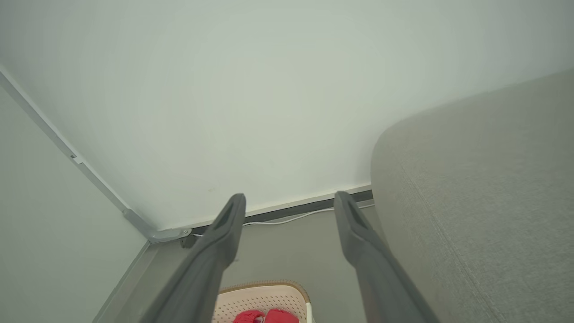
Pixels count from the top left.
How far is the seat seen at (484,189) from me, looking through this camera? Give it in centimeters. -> roughly 25 cm
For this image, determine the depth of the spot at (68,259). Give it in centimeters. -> roughly 69 cm
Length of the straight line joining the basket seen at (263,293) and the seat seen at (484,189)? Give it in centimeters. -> roughly 47 cm
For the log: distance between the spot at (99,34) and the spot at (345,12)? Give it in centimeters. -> roughly 64 cm
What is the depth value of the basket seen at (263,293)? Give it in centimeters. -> roughly 52 cm
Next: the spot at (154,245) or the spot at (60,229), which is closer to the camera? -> the spot at (60,229)
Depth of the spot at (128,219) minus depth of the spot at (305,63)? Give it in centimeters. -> roughly 33 cm
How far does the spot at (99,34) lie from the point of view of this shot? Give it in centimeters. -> roughly 57 cm
